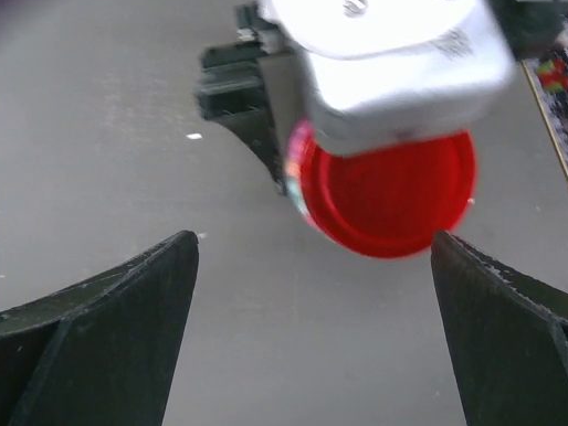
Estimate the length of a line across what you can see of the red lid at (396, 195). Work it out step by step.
Physical span ≈ 6.0 cm
Endpoints: (303, 197), (471, 194)
Span in pixels = √((471 - 303)² + (197 - 194)²) = 168 px
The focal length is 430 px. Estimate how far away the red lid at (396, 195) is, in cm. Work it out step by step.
Depth = focal length · physical span / span in pixels = 430 · 6.0 / 168 = 15.4 cm
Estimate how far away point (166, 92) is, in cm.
26.1
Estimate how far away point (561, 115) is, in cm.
27.9
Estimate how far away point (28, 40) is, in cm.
24.8
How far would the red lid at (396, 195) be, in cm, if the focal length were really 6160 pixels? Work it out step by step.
Depth = focal length · physical span / span in pixels = 6160 · 6.0 / 168 = 220.0 cm
